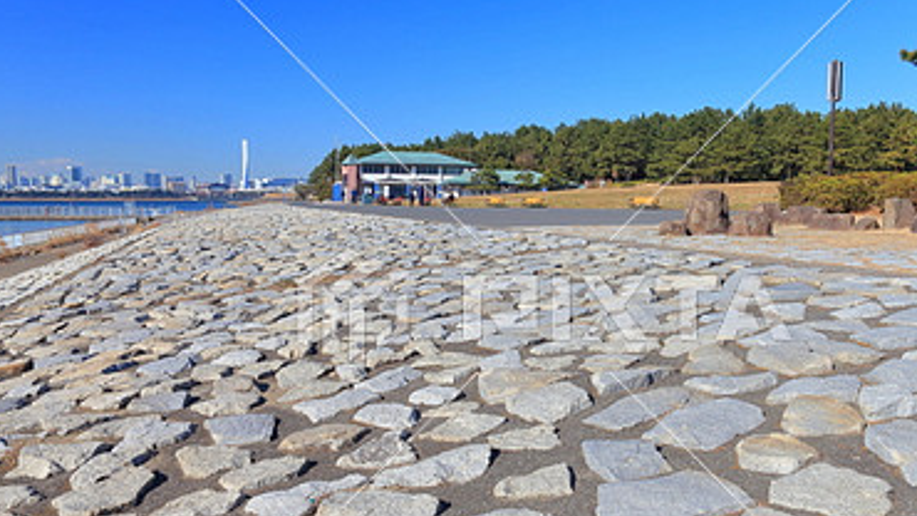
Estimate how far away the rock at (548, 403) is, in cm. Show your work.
Endpoints: (508, 412), (587, 392)
True size ≈ 37.3 cm
Size in pixels = √((587 − 508)² + (412 − 392)²) = 81 px
Focal length ≈ 700 px
Depth = focal length × true size ÷ size in pixels = 700 × 37.3 ÷ 81 = 322.3 cm
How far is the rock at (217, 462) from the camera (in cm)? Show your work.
Endpoints: (176, 461), (250, 461)
True size ≈ 29.0 cm
Size in pixels = 250 − 176 = 74 px
Depth = focal length × true size ÷ size in pixels = 700 × 29.0 ÷ 74 = 274.3 cm
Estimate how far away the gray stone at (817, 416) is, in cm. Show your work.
Endpoints: (780, 419), (863, 419)
True size ≈ 33.6 cm
Size in pixels = 863 − 780 = 83 px
Depth = focal length × true size ÷ size in pixels = 700 × 33.6 ÷ 83 = 283.4 cm
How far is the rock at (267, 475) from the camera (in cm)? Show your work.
Endpoints: (222, 488), (307, 460)
True size ≈ 32.9 cm
Size in pixels = √((307 − 222)² + (488 − 460)²) = 89 px
Depth = focal length × true size ÷ size in pixels = 700 × 32.9 ÷ 89 = 258.8 cm
